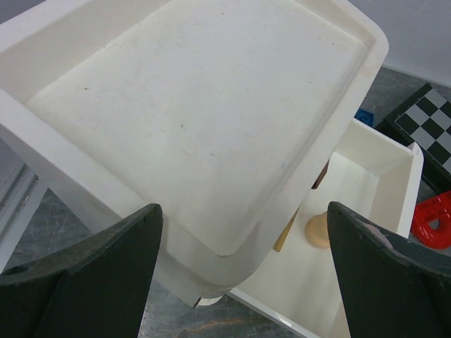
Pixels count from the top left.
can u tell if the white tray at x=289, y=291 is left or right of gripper Compared with the jaws, the white tray at x=289, y=291 is off to the right.
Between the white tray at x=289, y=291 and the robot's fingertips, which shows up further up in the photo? In the photo, the robot's fingertips appear further up.
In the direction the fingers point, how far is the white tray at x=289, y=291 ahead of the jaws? The axial distance from the jaws to the white tray at x=289, y=291 is 29 mm.
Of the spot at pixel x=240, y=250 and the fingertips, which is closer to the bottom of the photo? The spot at pixel x=240, y=250 is nearer the bottom of the photo than the fingertips.
